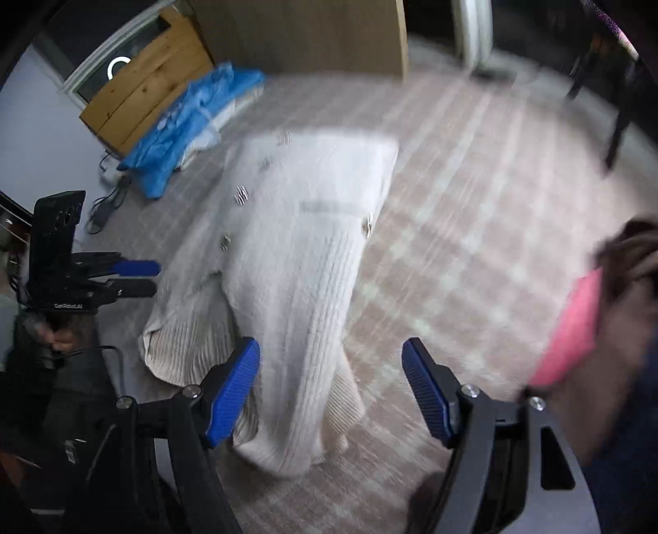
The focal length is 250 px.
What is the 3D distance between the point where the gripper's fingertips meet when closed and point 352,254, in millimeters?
54

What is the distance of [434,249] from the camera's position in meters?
0.187

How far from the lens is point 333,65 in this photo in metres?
0.305

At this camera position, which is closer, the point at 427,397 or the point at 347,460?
the point at 427,397

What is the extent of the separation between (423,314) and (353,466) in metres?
0.126

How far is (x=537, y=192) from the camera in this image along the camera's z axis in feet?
0.556

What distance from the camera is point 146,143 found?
0.354 metres

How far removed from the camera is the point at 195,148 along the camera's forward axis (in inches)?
13.41

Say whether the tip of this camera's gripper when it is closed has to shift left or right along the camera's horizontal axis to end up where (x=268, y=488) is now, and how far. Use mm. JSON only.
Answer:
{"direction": "left", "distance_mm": 52}

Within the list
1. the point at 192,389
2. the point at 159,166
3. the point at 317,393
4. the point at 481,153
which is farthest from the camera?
the point at 159,166

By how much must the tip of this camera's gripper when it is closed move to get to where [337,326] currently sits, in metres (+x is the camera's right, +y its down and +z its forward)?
(0.004, -0.007, 0.013)

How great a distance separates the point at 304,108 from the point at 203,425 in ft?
1.277

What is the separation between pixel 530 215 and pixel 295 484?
30.6cm

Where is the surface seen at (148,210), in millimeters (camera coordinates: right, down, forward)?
(-329, -119, 369)

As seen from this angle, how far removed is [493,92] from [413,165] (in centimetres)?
21.0

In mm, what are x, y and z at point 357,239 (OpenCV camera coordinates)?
(18, -22, 150)

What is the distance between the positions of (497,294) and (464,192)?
0.097m

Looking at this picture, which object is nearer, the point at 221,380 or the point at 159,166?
the point at 221,380

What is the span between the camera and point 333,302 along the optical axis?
0.472 feet

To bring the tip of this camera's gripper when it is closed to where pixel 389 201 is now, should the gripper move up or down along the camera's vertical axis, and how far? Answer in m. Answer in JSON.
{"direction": "up", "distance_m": 0.103}

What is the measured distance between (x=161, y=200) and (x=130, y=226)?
109 mm

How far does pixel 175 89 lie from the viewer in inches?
17.12

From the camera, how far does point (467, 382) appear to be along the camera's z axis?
145 mm

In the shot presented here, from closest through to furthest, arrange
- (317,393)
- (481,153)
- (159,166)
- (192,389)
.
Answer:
(192,389), (317,393), (481,153), (159,166)

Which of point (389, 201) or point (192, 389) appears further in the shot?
point (389, 201)

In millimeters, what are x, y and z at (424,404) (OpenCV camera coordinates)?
(36, 48, 81)

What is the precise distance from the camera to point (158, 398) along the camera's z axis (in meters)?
0.221
